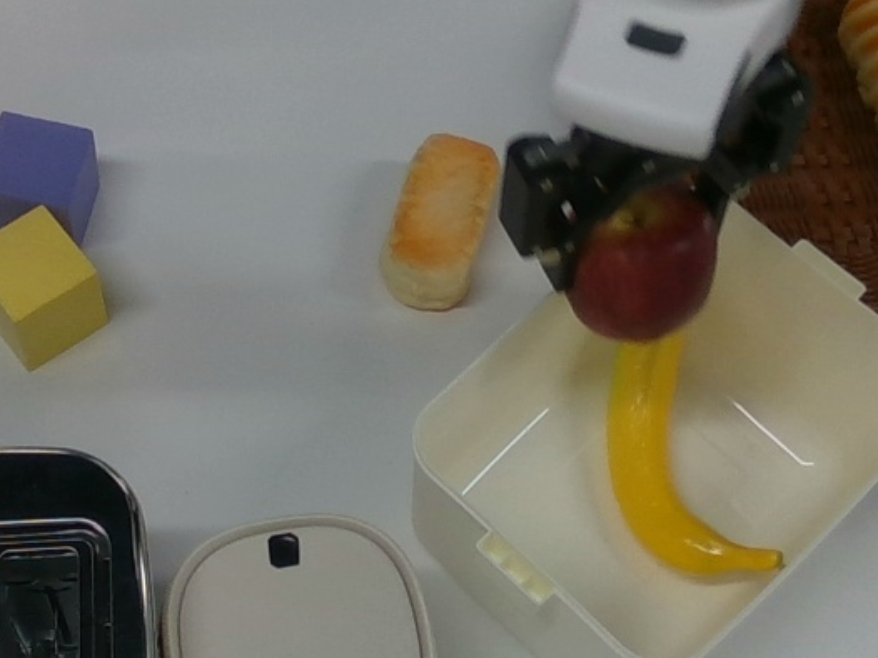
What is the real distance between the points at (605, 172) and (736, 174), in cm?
8.1
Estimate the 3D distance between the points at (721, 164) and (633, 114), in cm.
15.5
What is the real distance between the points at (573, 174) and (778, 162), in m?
0.10
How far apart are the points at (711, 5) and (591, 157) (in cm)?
11.8
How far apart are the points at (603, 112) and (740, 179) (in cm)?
18.5
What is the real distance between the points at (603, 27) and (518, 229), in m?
0.15
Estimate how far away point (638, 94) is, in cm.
55.5
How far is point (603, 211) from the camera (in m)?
0.69
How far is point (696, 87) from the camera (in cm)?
55.2
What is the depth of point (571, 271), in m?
0.74
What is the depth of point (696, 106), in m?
0.55
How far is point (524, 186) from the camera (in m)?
0.69
